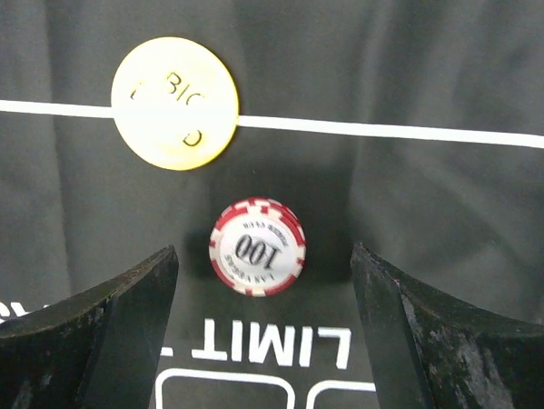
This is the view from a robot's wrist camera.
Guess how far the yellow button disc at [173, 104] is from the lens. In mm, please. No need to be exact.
143 millimetres
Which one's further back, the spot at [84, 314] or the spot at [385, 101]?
the spot at [385, 101]
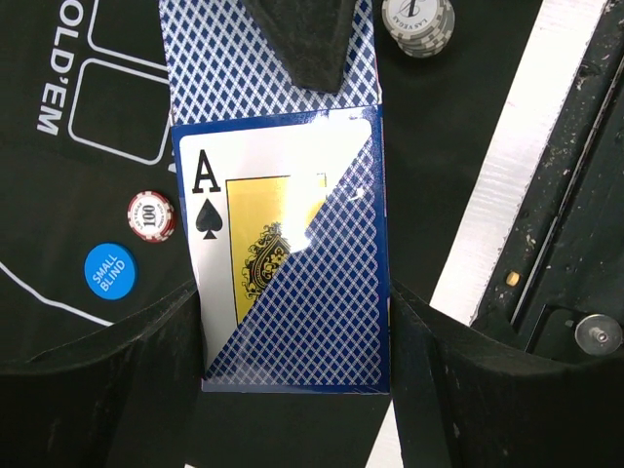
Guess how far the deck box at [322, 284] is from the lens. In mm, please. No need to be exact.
118 millimetres
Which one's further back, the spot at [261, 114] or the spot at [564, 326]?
the spot at [564, 326]
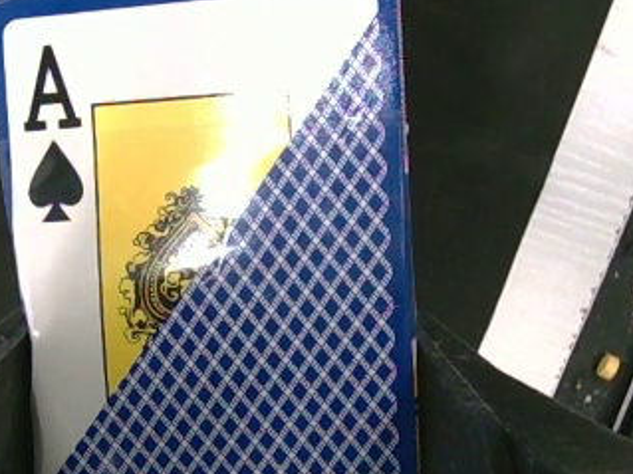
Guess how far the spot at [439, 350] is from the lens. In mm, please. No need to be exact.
115 millimetres
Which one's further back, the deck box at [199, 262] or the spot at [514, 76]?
the spot at [514, 76]
